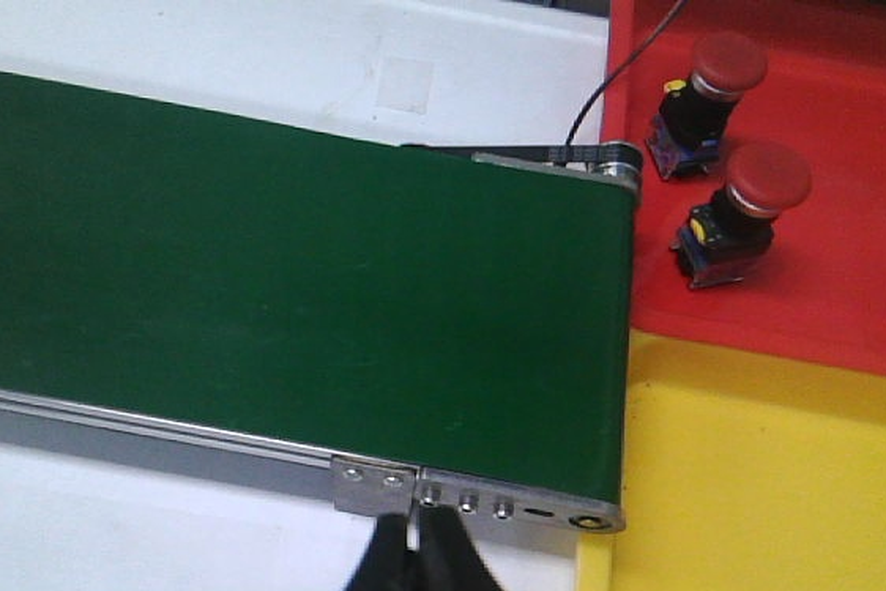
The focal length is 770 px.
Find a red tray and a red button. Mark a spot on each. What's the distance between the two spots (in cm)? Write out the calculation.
Red tray: pixel (831, 298), depth ≈ 42.0 cm
Red button: pixel (729, 62), depth ≈ 38.7 cm
Offset in the image plane ≈ 13.3 cm
Depth offset = 42.0 - 38.7 = 3.3 cm
Straight-line distance = sqrt(offset in the image plane^2 + depth offset^2) = sqrt(13.3^2 + 3.3^2) = 13.7 cm
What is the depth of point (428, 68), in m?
0.472
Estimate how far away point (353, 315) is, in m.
0.318
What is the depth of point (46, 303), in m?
0.310
